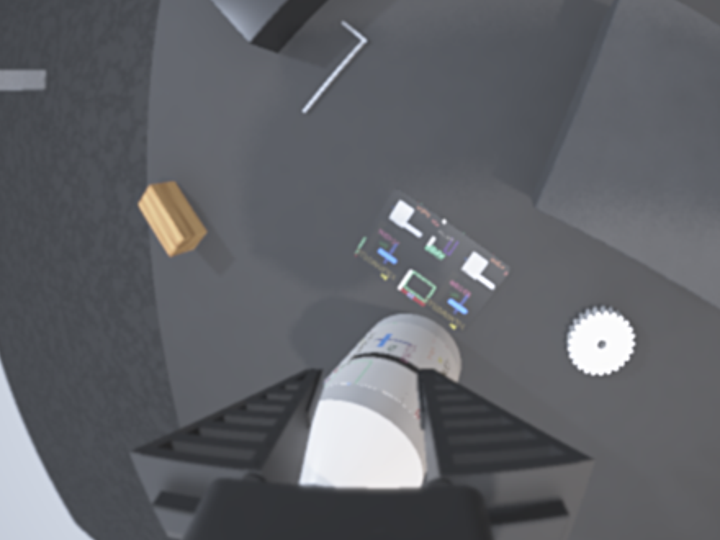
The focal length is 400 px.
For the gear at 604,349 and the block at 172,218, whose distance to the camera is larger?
The block
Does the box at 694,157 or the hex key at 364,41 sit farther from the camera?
The hex key
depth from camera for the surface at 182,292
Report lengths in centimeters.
33.9 centimeters
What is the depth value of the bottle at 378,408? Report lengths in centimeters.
16.5 centimeters
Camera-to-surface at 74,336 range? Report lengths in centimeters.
200.4 centimeters
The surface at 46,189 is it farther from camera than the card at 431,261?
Yes
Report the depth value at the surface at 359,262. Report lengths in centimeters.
26.5 centimeters
